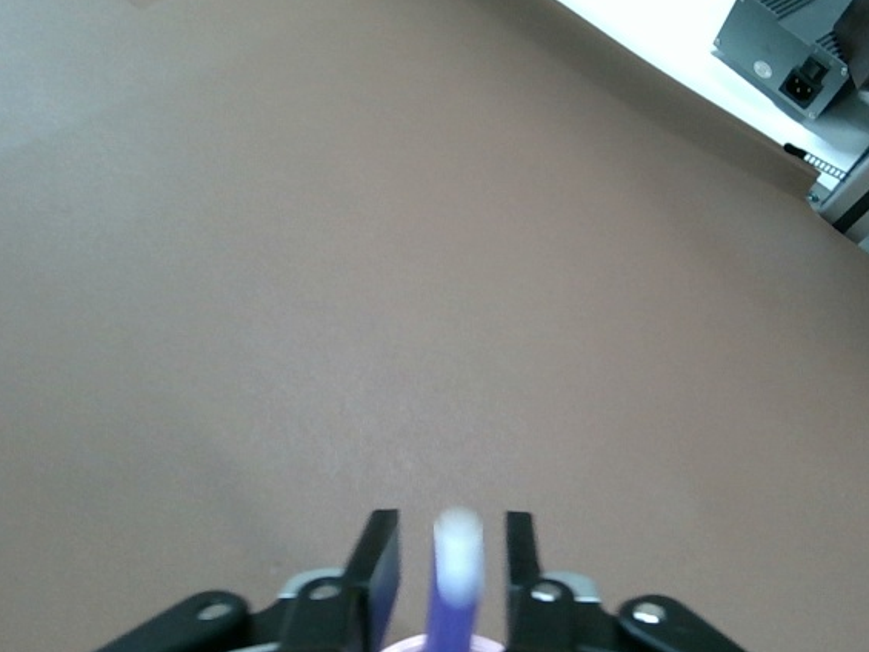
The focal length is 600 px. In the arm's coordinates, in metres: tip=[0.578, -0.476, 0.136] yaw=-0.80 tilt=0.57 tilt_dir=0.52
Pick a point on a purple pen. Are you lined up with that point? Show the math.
Purple pen: at (449, 615)
Spot straight below the gripper: (450, 547)
Error right in the picture ≈ -0.002 m
Error up in the picture ≈ -0.016 m
Picture right, in the arm's axes = (cos(yaw), sin(yaw)) = (cos(-0.80), sin(-0.80)) = (0.697, -0.717)
Picture up, in the arm's axes = (-sin(yaw), cos(yaw)) = (0.717, 0.697)
Move = error right × picture right + error up × picture up = -0.002 × (0.697, -0.717) + (-0.016) × (0.717, 0.697) = (-0.013, -0.010) m
Goal = tip + move = (0.578, -0.476) + (-0.013, -0.010) = (0.565, -0.486) m
Length of the move = √((-0.013)² + (-0.010)²) = 0.016 m
Lined up (within 0.02 m)? 0.016 < 0.02, so yes
